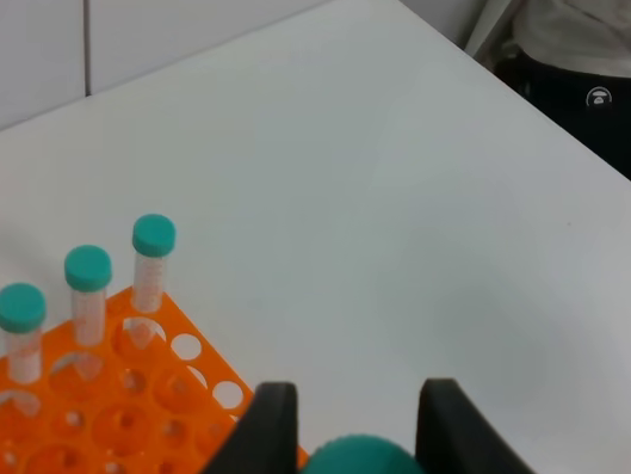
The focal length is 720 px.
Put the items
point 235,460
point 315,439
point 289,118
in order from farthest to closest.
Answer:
point 289,118 → point 315,439 → point 235,460

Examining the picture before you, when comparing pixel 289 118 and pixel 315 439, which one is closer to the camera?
pixel 315 439

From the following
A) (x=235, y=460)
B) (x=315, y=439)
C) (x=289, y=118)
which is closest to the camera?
(x=235, y=460)

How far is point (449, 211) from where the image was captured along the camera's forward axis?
509 millimetres

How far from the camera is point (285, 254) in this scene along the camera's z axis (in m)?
0.452

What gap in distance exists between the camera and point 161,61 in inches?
20.63

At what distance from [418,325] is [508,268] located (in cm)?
9.0

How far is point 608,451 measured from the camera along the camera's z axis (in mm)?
407

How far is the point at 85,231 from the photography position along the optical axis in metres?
0.429

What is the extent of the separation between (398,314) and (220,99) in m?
0.210

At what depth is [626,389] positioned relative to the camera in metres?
0.439

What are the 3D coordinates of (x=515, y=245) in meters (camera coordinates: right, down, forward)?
(0.140, 0.006, 0.503)

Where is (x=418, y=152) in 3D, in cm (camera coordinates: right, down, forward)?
(7.7, -6.4, 54.4)

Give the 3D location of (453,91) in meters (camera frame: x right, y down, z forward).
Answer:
(0.115, -0.121, 0.604)

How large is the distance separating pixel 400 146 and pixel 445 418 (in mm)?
452

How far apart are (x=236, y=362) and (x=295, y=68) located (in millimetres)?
270

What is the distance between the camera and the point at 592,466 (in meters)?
0.399

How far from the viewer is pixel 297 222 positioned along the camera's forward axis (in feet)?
1.545

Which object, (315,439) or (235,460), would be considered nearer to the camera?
(235,460)

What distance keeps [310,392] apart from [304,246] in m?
0.103

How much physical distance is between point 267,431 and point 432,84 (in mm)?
536

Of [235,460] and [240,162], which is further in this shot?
[240,162]

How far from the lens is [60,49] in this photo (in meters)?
0.448
